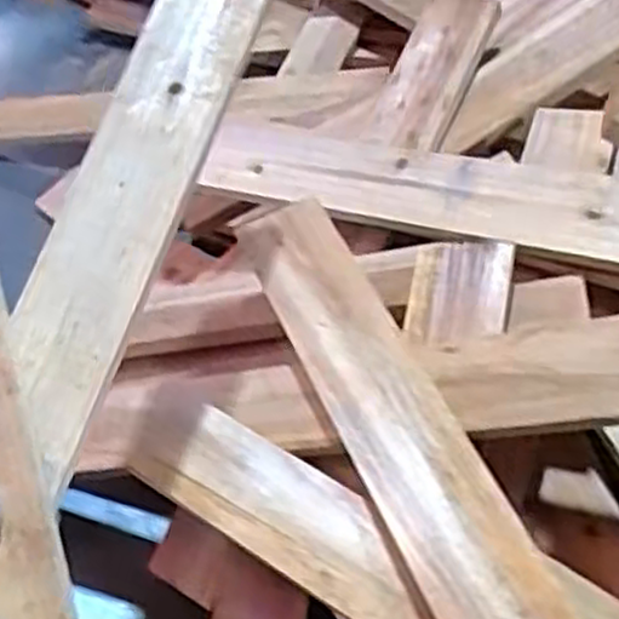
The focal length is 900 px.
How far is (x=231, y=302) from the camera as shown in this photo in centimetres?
64.5

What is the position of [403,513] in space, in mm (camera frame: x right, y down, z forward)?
(50, 108, 477)

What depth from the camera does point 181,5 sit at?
1.722 ft

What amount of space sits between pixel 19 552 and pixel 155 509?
322 millimetres

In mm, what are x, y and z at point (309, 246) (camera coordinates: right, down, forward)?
(-1, -40, 596)

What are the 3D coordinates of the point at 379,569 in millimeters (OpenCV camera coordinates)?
(38, 140, 477)

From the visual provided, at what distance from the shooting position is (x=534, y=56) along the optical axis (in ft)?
2.46

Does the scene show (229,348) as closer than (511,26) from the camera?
Yes

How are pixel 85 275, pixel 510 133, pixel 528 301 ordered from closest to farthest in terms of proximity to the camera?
1. pixel 85 275
2. pixel 528 301
3. pixel 510 133

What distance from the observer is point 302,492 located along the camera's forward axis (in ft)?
1.64

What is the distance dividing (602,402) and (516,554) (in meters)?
0.10

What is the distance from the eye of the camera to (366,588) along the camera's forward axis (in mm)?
472

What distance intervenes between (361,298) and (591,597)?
8.32 inches

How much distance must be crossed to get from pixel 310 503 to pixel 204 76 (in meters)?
0.24

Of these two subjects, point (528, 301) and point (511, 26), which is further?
point (511, 26)

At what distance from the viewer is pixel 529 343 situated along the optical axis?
51.5 centimetres

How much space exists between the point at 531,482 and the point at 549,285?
13.0 centimetres

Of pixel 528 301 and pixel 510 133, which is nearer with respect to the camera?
pixel 528 301

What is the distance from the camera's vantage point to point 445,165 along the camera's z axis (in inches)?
26.05

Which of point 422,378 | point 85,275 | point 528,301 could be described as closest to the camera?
point 85,275

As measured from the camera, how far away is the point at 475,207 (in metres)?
0.62

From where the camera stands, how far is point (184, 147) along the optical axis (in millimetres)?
493

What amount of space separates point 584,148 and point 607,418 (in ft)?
0.86
